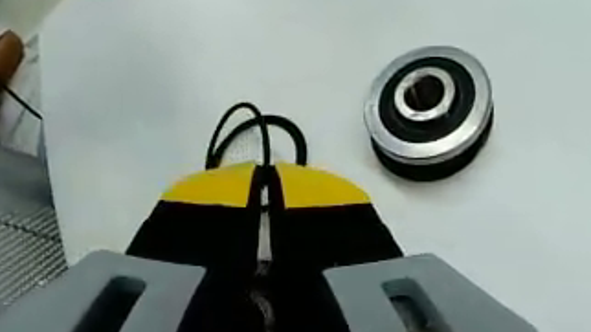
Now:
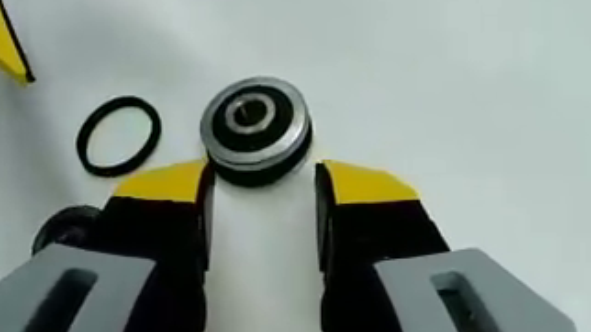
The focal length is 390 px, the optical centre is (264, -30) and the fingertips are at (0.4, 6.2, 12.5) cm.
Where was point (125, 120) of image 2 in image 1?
[247, 139]
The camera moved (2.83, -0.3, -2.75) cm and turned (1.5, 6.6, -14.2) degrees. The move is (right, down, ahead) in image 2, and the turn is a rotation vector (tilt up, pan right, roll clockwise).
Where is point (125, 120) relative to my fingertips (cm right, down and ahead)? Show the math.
Match in image 1: (247, 139)
Lens distortion: too large to triangulate
Depth: about 17.1 cm
Right of the camera: about -6.8 cm
Down from the camera: about 7.3 cm
From the fingertips = (right, down, depth) - fingertips = (-6.8, 7.3, 17.1) - (0.4, 6.2, 12.5) = (-7.2, 1.1, 4.6) cm
Is that point where the fingertips would close? no
